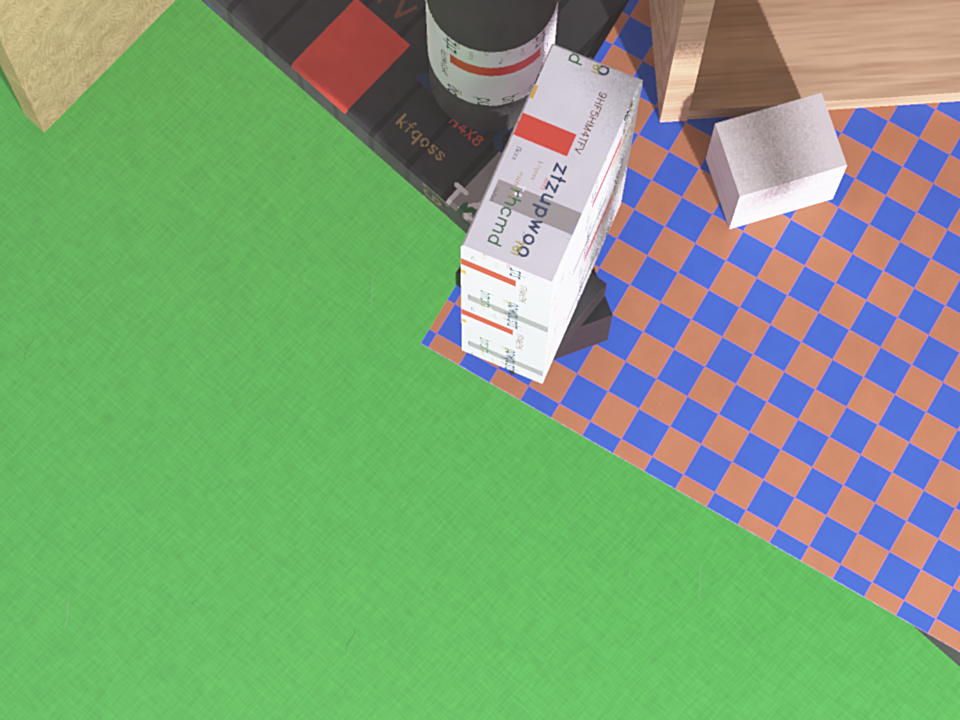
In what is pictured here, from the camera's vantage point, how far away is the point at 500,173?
1113 mm

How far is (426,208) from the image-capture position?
212.6cm

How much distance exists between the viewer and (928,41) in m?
1.372

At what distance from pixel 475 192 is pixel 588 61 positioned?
254mm

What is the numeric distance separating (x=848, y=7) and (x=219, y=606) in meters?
0.849

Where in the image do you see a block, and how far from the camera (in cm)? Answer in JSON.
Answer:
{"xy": [775, 160], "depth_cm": 131.5}

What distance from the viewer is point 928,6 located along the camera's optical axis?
4.516ft

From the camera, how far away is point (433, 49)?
1.311m

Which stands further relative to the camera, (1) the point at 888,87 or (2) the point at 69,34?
(2) the point at 69,34

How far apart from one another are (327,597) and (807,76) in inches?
31.61

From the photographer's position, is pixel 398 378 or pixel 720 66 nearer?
pixel 720 66

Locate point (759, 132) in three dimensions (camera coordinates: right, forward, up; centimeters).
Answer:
(13.0, 131.8, 10.6)

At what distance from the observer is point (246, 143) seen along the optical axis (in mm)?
2137

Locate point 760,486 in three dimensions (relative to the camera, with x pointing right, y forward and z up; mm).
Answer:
(132, 1335, -60)

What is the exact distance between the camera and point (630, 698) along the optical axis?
204.2 centimetres

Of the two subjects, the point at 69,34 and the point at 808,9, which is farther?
the point at 69,34

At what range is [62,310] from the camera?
210.7cm

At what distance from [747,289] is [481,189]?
0.137m
